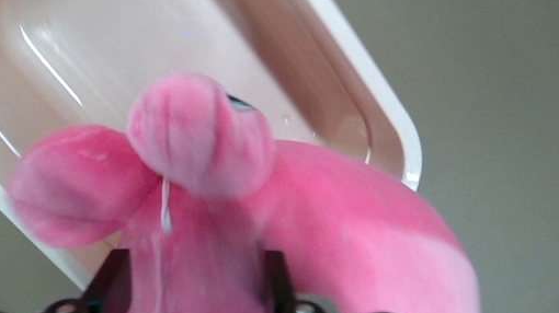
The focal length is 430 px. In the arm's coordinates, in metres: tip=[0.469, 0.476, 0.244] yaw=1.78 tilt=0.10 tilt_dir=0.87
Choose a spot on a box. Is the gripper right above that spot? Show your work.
Box: at (8, 0)
Going straight down, the gripper lands at: (200, 275)
Gap right in the image ≈ -0.162 m
Gap up in the image ≈ 0.124 m
Image right, in the arm's axes = (cos(yaw), sin(yaw)) = (cos(1.78), sin(1.78)) = (-0.208, 0.978)
Image up, in the arm's axes = (-sin(yaw), cos(yaw)) = (-0.978, -0.208)
Move = gap right × image right + gap up × image up = -0.162 × (-0.208, 0.978) + 0.124 × (-0.978, -0.208) = (-0.088, -0.184) m
Target = tip + move = (0.469, 0.476) + (-0.088, -0.184) = (0.381, 0.292) m
Distance to move = √((-0.088)² + (-0.184)²) = 0.204 m
Lined up (within 0.02 m)? 0.204 ≥ 0.02, so no
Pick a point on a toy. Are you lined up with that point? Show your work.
Toy: at (205, 219)
Going straight down, the gripper lands at: (200, 275)
Gap right in the image ≈ 0.002 m
Gap up in the image ≈ 0.021 m
Image right, in the arm's axes = (cos(yaw), sin(yaw)) = (cos(1.78), sin(1.78)) = (-0.208, 0.978)
Image up, in the arm's axes = (-sin(yaw), cos(yaw)) = (-0.978, -0.208)
Move = gap right × image right + gap up × image up = 0.002 × (-0.208, 0.978) + 0.021 × (-0.978, -0.208) = (-0.021, -0.002) m
Target = tip + move = (0.469, 0.476) + (-0.021, -0.002) = (0.448, 0.474) m
Distance to move = √((-0.021)² + (-0.002)²) = 0.021 m
Lined up (within 0.02 m)? 0.021 ≥ 0.02, so no
